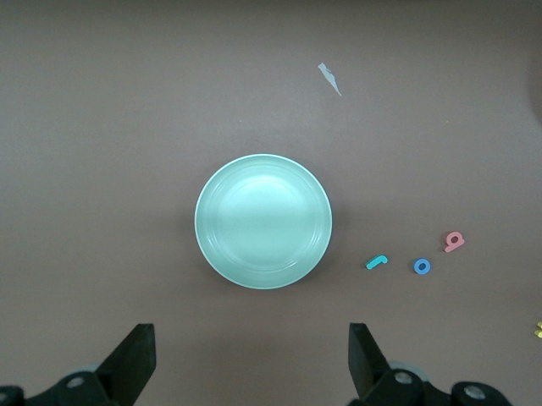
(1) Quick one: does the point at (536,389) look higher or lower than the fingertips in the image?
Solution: Lower
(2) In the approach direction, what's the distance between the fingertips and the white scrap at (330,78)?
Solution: About 32.6 cm
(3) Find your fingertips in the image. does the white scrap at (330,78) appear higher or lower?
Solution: Higher
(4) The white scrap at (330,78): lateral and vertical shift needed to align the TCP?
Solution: Right by 9.2 cm and up by 21.9 cm
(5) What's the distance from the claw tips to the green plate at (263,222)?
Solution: About 33.4 cm
